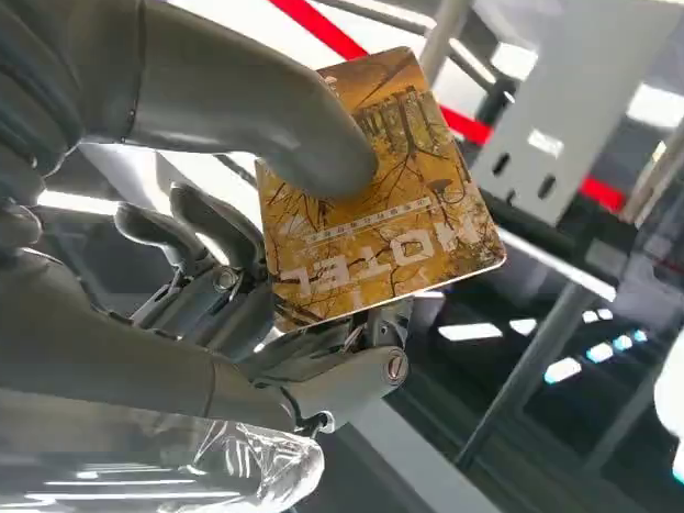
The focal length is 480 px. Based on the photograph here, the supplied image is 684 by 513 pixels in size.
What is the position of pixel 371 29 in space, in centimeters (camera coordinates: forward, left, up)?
(280.9, -17.7, 134.6)

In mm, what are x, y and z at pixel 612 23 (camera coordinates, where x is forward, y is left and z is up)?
(876, -512, 442)

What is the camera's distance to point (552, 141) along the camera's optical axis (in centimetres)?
90.1

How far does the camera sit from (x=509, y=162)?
3.040 feet

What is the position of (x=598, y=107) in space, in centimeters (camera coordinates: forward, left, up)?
(87.6, -48.7, 28.3)

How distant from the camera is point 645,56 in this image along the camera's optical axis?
854mm

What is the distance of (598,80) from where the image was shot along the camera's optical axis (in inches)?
34.58

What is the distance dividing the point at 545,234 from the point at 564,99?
265 mm

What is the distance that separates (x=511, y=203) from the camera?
91.7cm

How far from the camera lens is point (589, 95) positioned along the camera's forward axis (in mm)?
883

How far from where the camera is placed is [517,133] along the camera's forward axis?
0.925m

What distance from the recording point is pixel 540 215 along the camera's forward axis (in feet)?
2.942

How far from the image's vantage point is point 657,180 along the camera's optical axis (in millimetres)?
1123
